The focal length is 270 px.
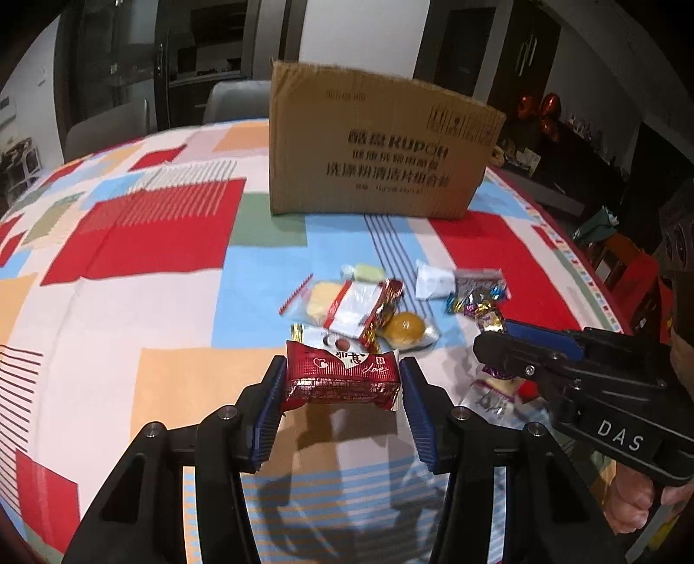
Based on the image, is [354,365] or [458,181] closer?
[354,365]

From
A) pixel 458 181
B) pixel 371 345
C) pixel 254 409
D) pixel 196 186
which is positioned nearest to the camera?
pixel 254 409

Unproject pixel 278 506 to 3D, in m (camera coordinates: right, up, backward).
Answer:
(-0.034, -0.110, -0.103)

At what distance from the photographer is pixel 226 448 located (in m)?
0.060

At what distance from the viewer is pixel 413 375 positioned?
10.2 centimetres

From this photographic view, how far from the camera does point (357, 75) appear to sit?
0.159m

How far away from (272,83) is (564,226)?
3610 mm

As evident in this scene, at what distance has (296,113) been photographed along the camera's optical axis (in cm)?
17.7

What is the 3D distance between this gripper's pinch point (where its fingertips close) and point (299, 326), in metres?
0.053

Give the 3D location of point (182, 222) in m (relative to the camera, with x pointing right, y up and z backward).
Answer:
(-0.170, 0.076, -0.237)

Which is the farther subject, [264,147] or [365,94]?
[264,147]

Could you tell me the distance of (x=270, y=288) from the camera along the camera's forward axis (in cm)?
19.7

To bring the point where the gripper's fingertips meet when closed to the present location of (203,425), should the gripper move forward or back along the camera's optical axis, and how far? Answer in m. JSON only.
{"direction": "back", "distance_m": 0.063}

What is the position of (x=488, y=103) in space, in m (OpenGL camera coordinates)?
(1.339, 1.779, -1.723)

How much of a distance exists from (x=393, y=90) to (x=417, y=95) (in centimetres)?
2.3

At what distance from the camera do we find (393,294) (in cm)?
19.3

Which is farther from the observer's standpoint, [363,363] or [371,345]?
[371,345]

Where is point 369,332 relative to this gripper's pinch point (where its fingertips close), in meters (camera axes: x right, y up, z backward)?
(0.017, 0.011, -0.035)

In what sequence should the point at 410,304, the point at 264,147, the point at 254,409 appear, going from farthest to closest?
the point at 264,147, the point at 410,304, the point at 254,409

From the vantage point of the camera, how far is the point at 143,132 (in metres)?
0.472

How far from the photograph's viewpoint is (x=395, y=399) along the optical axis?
111 millimetres

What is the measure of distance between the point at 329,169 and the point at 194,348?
189 mm

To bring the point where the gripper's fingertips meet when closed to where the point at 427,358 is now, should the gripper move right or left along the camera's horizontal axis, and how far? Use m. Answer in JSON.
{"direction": "right", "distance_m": 0.059}

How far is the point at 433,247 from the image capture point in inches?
10.34

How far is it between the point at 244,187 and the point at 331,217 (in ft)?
0.406

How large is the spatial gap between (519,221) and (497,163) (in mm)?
2047

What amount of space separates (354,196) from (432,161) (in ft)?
0.292
